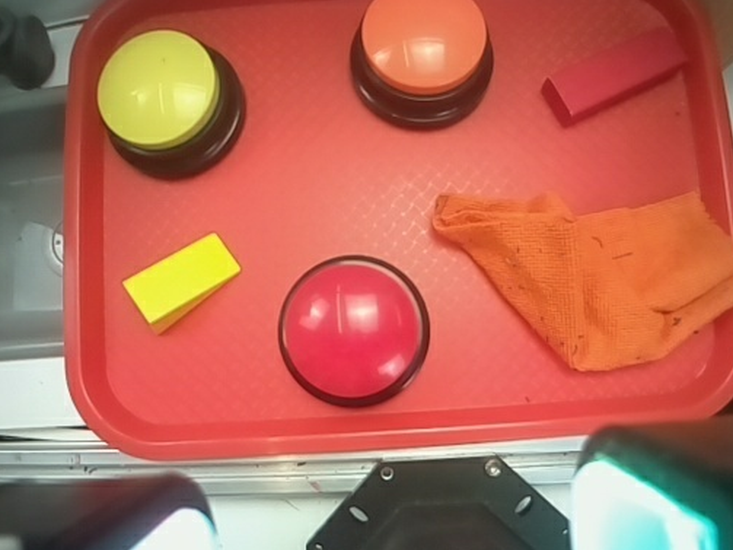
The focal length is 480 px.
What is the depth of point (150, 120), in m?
0.267
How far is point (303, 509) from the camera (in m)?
0.293
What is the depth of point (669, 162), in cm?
31.2
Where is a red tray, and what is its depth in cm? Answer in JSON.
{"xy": [398, 413], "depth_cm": 29.4}
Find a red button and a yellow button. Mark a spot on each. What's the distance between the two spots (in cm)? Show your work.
Red button: at (354, 328), depth ≈ 26.3 cm
Yellow button: at (158, 89), depth ≈ 26.6 cm
Gap in the image plane ≈ 17.9 cm
Depth gap = 26.6 - 26.3 = 0.3 cm
Total distance = √(gap in the image plane² + depth gap²) = √(17.9² + 0.3²) = 17.9 cm
